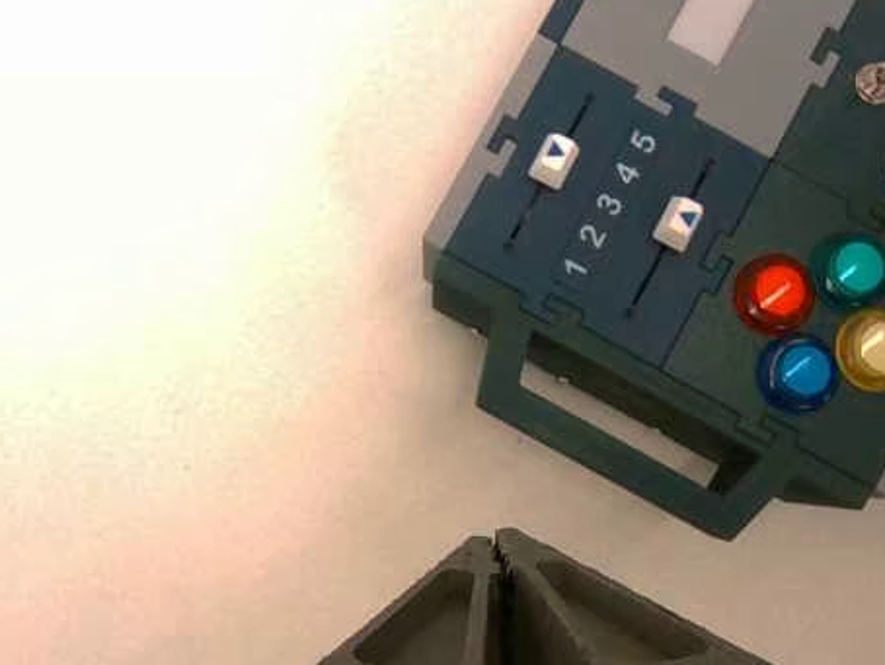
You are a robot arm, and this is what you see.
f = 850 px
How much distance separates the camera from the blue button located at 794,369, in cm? Approx. 32.9cm
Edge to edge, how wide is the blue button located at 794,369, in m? Approx. 0.029m
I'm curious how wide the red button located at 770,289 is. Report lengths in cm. Approx. 2.9cm
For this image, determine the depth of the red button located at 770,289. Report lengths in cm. Approx. 33.0cm
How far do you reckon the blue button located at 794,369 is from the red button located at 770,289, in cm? Approx. 3.3cm
